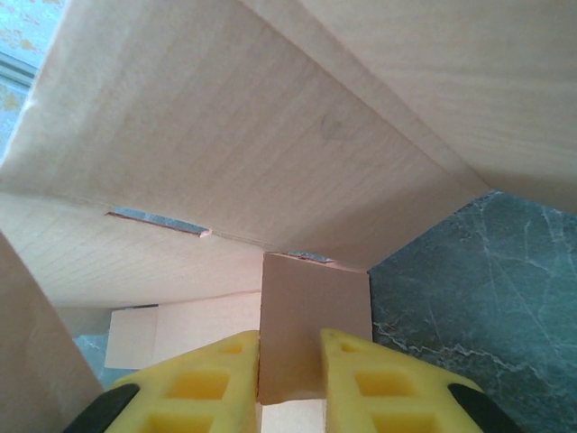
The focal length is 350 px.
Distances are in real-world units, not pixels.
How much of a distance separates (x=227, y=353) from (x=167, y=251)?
0.098 ft

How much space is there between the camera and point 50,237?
79 mm

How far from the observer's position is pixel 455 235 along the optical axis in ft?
0.33

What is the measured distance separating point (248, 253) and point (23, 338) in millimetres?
49

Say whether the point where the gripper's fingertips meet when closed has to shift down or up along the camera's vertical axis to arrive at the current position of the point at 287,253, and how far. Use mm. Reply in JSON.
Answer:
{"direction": "up", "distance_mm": 25}

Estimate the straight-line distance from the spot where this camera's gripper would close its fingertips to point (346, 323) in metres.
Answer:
0.02

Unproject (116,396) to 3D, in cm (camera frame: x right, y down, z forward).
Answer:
(-3.0, 3.1, 6.0)

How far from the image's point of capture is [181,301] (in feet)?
0.53

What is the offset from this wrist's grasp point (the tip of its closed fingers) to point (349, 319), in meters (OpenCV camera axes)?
(0.016, -0.004, 0.009)

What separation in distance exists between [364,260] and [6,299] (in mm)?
86

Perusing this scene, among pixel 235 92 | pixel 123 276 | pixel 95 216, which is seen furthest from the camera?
pixel 123 276

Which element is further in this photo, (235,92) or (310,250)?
(310,250)

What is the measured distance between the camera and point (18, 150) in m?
0.05

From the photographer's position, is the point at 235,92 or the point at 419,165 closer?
the point at 235,92

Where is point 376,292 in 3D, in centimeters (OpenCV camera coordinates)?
(2.8, 2.6, 11.5)

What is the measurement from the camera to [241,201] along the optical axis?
0.07 metres

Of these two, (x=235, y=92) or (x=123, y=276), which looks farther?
(x=123, y=276)

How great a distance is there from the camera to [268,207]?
71 millimetres

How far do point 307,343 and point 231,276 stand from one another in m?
0.04

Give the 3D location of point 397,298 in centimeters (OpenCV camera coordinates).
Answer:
(3.3, 2.6, 11.0)

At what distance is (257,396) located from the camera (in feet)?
0.26

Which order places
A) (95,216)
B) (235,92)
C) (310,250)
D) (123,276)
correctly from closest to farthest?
(235,92) < (95,216) < (310,250) < (123,276)

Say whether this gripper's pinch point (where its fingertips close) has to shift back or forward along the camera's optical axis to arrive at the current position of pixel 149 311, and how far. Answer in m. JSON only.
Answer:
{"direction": "forward", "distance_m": 0.091}

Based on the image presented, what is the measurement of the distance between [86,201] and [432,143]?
6.3cm

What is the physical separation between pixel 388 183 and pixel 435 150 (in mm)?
11

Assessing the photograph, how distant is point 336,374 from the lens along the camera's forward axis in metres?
0.07

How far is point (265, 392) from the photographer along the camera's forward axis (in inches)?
3.07
